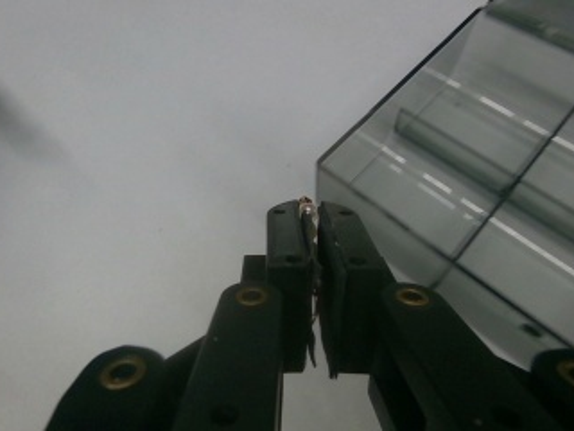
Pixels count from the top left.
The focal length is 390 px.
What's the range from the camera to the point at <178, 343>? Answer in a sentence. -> That's 166 millimeters.
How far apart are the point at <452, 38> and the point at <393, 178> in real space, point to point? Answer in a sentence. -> My estimate is 69 millimeters.
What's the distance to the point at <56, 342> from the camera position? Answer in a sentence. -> It's about 168 millimeters away.
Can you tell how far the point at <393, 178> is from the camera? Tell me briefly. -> Roughly 199 millimeters from the viewpoint.
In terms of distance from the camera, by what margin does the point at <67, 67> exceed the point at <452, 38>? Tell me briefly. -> About 63 millimeters.
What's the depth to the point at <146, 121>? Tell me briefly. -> Depth: 222 millimeters.
